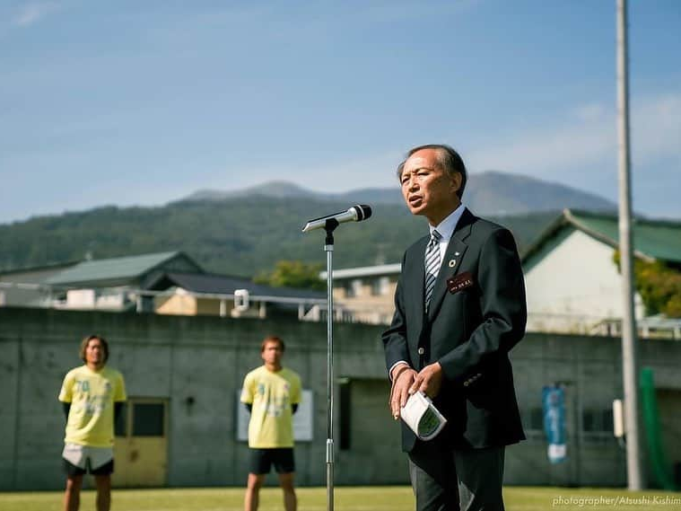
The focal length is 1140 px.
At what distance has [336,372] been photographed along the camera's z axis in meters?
27.9

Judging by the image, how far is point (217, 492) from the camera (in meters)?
22.3

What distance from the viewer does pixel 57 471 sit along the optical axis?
24.9m

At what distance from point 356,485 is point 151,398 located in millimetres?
5920

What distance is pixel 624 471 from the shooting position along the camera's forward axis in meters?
32.9

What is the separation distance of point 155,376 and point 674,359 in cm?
1545

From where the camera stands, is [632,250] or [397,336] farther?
[632,250]

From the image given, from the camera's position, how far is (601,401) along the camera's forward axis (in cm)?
3234

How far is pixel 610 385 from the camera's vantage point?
32.5 m

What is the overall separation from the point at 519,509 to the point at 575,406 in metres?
16.5

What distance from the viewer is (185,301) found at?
31.0 meters

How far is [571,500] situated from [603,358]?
551 inches

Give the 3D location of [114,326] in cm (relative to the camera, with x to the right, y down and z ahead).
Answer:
(-510, 160, 2552)

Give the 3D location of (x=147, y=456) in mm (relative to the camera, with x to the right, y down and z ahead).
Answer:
(-4435, 4621, 26044)

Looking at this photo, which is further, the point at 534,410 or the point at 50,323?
the point at 534,410

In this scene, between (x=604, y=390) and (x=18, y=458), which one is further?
(x=604, y=390)

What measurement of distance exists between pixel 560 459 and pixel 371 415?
18.0ft

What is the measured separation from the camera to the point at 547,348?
3140 cm

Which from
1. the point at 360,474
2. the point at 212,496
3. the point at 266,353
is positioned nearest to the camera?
the point at 266,353

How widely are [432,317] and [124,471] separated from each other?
71.9ft

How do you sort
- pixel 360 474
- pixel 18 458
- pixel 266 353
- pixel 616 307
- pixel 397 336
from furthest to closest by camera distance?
1. pixel 616 307
2. pixel 360 474
3. pixel 18 458
4. pixel 266 353
5. pixel 397 336

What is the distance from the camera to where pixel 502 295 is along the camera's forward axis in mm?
4769

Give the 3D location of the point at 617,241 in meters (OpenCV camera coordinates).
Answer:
(11.99, -0.62, 49.32)
